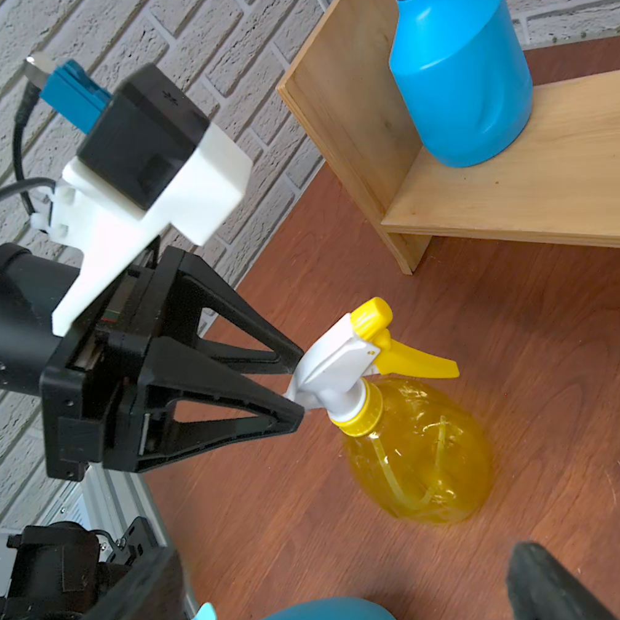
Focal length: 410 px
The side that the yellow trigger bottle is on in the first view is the right.
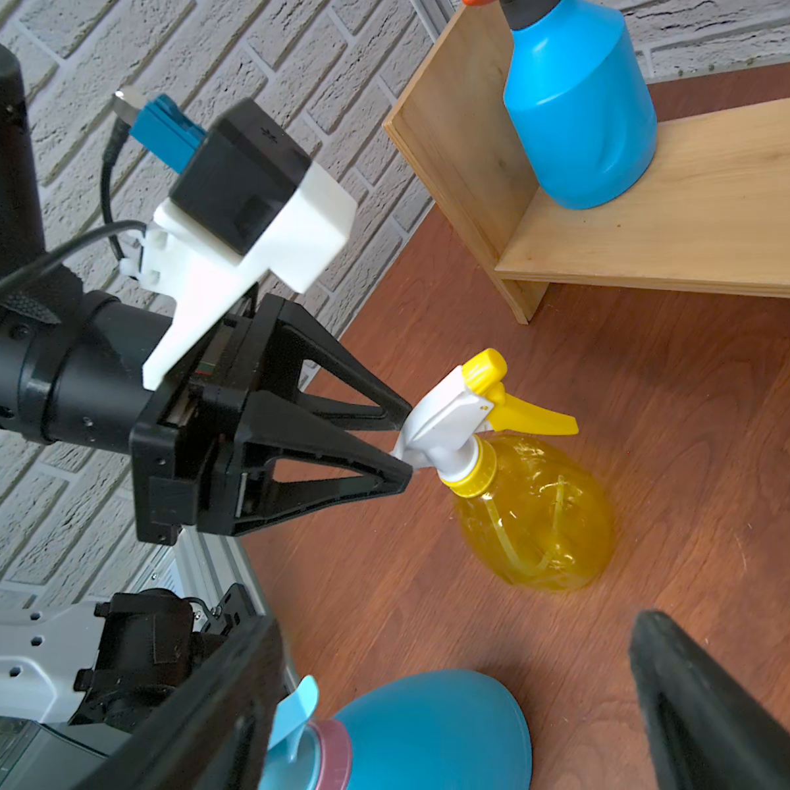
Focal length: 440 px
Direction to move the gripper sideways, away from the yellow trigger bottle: left.
